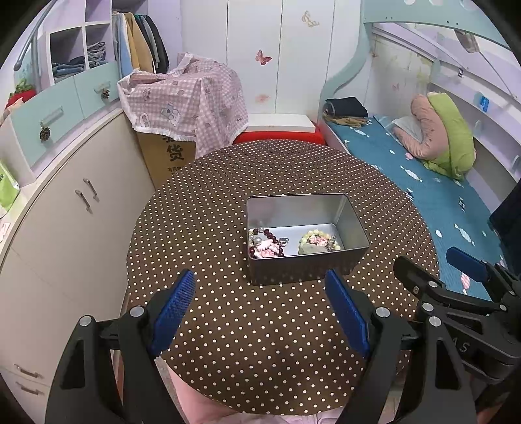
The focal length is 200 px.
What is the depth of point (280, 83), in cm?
135.7
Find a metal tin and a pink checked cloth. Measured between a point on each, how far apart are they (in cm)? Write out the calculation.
Metal tin: pixel (288, 217), depth ~ 29.7 cm
Pink checked cloth: pixel (196, 102), depth ~ 77.7 cm
Difference in the image plane ~ 62.9 cm
Depth difference = 77.7 - 29.7 = 48.0 cm
Total distance = sqrt(difference in the image plane**2 + depth difference**2) = sqrt(62.9**2 + 48.0**2) = 79.1 cm
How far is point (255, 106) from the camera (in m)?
1.50
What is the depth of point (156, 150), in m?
0.99
